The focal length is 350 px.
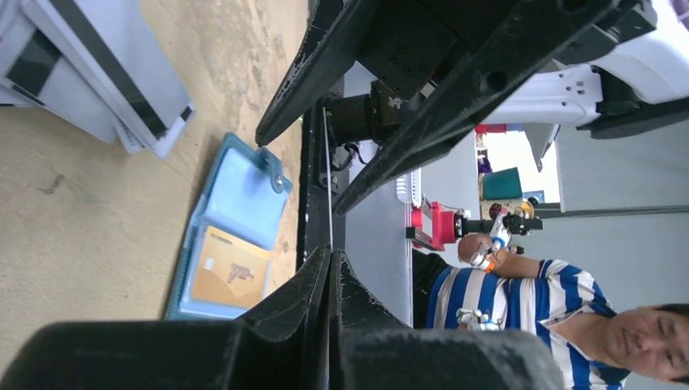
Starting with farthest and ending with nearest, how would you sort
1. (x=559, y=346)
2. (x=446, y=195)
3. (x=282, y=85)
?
(x=446, y=195), (x=559, y=346), (x=282, y=85)

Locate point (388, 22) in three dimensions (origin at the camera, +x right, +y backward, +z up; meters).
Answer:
(0.018, -0.160, 0.081)

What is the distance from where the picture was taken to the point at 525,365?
31 millimetres

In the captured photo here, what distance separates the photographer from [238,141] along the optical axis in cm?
29.6

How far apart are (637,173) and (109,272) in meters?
3.21

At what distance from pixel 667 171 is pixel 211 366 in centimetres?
332.0

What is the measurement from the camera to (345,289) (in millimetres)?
96

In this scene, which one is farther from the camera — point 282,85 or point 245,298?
point 245,298

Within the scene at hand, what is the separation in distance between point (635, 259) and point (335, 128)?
9.380 feet

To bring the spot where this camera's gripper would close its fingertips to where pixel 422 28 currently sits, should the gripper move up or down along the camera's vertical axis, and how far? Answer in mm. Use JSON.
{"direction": "up", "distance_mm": 99}

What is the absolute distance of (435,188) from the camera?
2.57m

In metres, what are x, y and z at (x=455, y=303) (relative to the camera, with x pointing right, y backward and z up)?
(0.365, -1.206, -0.365)

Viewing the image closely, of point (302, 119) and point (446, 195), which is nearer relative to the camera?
point (302, 119)

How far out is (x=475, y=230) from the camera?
3.787ft

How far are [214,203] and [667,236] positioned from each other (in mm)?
3148

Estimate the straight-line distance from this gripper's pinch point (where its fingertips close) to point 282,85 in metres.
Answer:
0.07

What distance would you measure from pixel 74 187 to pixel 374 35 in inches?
7.12

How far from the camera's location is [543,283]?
3.738 ft

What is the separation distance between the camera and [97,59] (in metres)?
0.18

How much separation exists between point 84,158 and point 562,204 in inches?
117.66

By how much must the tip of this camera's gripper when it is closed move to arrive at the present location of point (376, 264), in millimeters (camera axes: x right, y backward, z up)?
(59, -521, -103)

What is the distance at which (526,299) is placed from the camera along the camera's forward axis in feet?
3.75

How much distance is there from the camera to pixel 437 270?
1.27m

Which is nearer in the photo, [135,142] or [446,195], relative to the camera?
[135,142]

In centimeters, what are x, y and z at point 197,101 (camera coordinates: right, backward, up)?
(-12.3, -27.9, 7.7)

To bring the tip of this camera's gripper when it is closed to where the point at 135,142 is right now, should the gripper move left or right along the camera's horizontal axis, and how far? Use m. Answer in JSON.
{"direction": "left", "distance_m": 0.115}

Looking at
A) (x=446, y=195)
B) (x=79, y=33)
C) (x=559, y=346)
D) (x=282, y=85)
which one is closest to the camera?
(x=282, y=85)
